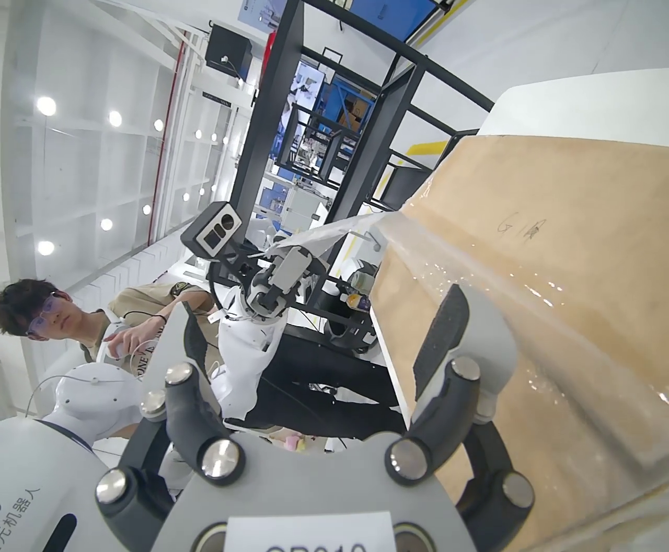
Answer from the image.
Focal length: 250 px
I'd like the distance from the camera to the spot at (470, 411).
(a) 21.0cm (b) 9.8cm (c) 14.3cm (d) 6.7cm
d
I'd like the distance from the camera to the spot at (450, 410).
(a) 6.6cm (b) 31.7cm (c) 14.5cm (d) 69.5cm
a
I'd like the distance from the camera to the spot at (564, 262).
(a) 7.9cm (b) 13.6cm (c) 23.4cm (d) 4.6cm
b
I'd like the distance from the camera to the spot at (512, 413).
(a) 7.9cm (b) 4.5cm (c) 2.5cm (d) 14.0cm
d
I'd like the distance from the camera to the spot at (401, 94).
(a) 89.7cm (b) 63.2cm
b
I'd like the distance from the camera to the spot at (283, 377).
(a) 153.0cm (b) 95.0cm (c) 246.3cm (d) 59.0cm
b
